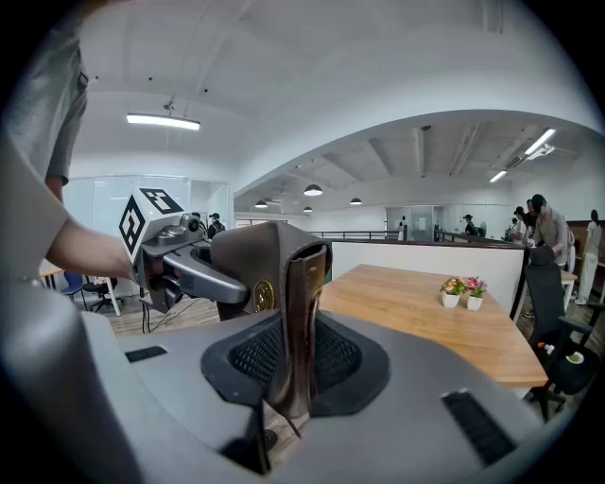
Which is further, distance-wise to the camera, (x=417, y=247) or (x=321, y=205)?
(x=321, y=205)

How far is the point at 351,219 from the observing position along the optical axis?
23.379 ft

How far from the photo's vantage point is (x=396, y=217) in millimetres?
6576

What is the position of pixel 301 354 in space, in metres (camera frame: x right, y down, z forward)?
(-0.002, 0.092, 0.097)

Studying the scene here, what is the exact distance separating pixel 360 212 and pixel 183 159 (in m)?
7.197

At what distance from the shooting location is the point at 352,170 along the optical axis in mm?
5384

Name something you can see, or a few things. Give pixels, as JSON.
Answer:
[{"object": "gold emblem", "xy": [262, 296]}, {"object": "stitched strap", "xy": [295, 303]}]

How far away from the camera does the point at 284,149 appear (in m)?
2.137

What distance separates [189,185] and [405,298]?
4.097m

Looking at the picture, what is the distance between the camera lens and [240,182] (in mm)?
3273

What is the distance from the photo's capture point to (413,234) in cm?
616.0

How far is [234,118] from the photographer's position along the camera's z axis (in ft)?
8.166

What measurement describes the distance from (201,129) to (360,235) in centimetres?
757.1

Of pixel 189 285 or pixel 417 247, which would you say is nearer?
pixel 189 285

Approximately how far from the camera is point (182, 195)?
2.635 metres

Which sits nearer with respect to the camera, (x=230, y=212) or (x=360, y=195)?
(x=230, y=212)

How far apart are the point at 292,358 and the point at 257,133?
374.7 cm

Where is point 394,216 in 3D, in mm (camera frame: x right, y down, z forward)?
(4746, -1165, 6626)
